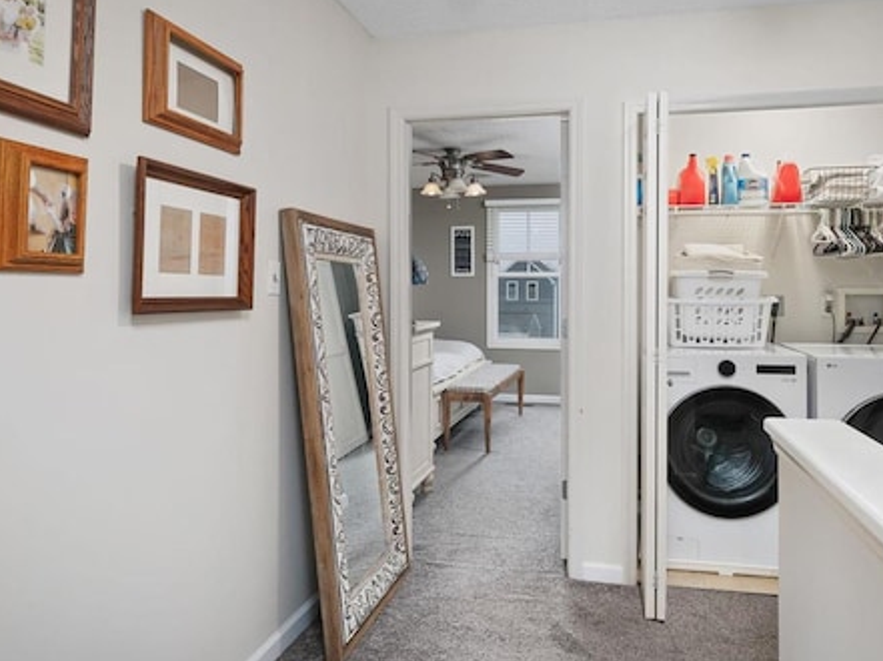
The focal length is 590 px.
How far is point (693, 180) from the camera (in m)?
2.891
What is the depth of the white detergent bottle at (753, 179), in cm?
285.9
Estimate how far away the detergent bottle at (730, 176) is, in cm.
287.1
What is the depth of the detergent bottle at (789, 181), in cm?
290.8
